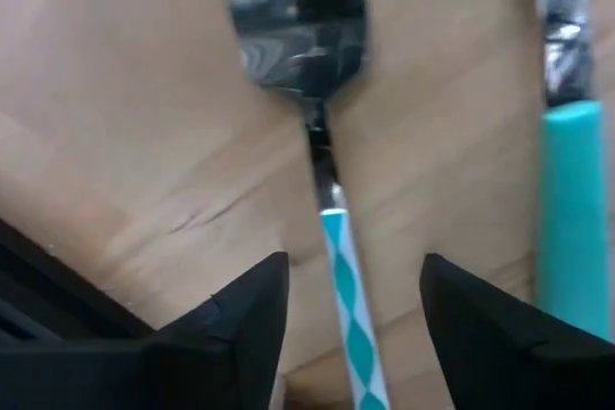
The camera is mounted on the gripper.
(1) Relative to the gripper, where exactly is the teal-handled utensil at column 571, row 216: left/right, above/below, ahead/behind? I need it in m.
Solution: right 0.048, up 0.024 and back 0.015
(2) L/R offset to the spoon at column 322, row 136 from the tips? I need it in m.
Solution: left 0.011
(3) up/down in my cam frame to face the spoon at column 322, row 136
Solution: up
